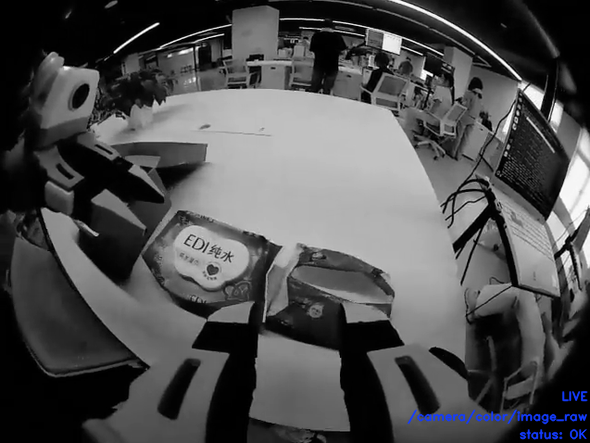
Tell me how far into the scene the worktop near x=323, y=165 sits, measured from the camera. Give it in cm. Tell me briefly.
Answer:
Approximately 42.0 cm.
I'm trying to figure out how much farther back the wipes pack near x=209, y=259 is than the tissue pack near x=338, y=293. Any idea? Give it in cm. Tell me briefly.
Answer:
Looks like 4.1 cm.
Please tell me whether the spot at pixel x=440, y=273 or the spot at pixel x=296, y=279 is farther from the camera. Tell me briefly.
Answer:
The spot at pixel x=440, y=273.
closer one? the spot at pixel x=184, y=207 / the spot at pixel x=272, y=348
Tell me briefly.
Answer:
The spot at pixel x=272, y=348 is closer to the camera.
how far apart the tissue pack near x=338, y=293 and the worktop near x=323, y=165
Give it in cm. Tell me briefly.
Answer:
They're about 31.0 cm apart.
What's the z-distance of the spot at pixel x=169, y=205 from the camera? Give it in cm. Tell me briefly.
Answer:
31.1 cm or so.
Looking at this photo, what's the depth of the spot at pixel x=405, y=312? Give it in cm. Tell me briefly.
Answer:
The depth is 21.7 cm.
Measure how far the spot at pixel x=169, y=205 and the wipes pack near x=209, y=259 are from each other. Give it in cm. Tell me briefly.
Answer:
Estimated: 17.6 cm.
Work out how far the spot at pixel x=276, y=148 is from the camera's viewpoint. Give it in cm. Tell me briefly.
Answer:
45.8 cm or so.
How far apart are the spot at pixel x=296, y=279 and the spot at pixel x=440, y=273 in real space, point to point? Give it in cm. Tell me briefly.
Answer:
Roughly 25.2 cm in a straight line.
